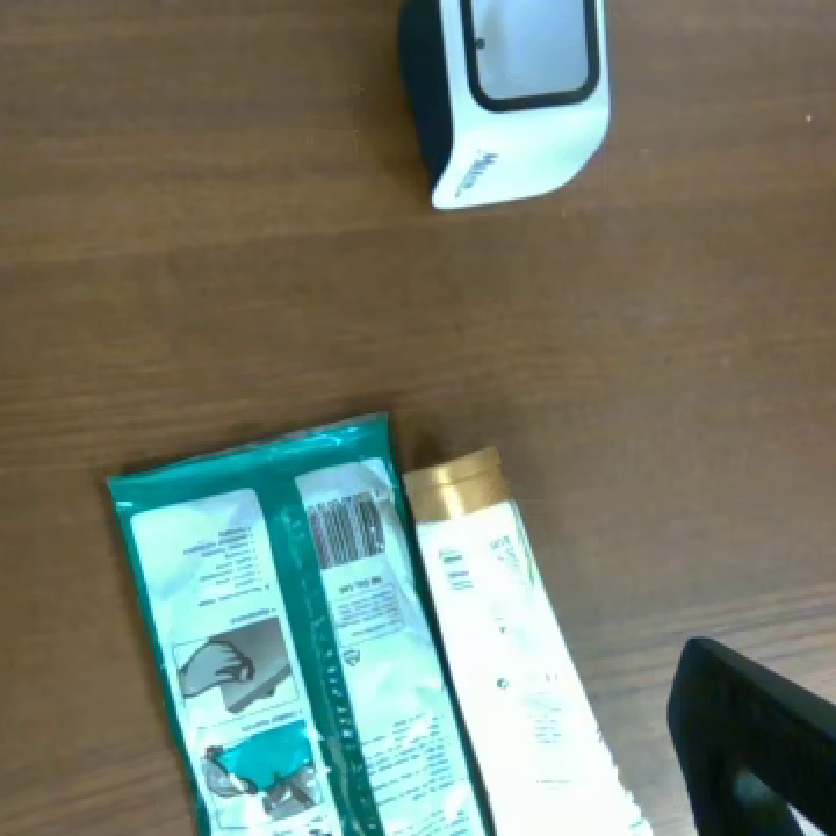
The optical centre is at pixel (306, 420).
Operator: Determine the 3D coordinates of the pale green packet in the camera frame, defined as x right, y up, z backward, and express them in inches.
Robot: (-0.7, -2.4, -14.2)
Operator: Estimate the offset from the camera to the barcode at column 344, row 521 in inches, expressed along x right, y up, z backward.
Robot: (0.8, -2.0, -14.7)
